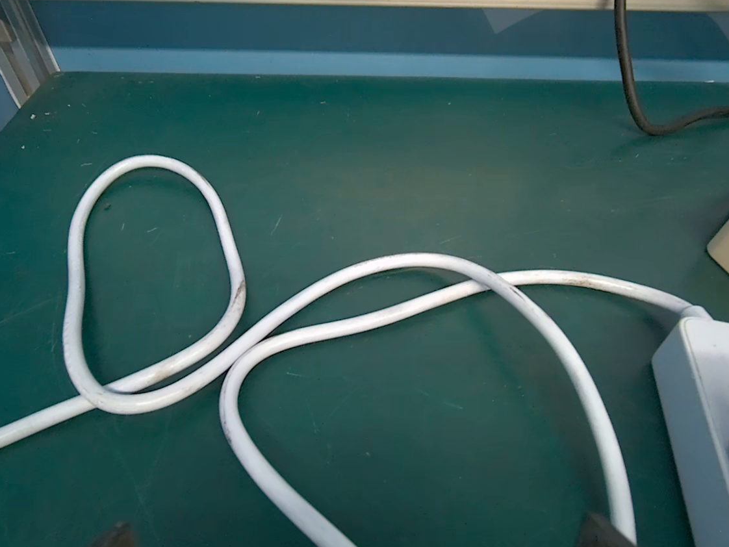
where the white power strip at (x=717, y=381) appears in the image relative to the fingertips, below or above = above
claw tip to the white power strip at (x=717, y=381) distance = 15.0 centimeters
